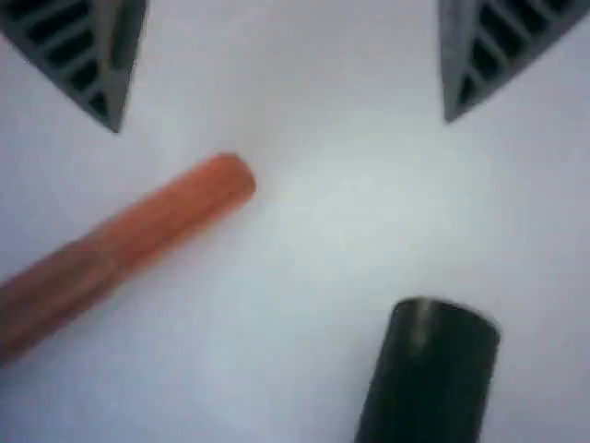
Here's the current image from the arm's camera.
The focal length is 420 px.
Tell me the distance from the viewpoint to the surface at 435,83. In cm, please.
15.2
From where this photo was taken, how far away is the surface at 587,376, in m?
0.170
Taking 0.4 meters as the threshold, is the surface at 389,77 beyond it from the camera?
No
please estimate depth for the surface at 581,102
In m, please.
0.141
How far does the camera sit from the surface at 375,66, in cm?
15.6
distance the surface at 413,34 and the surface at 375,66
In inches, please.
0.7
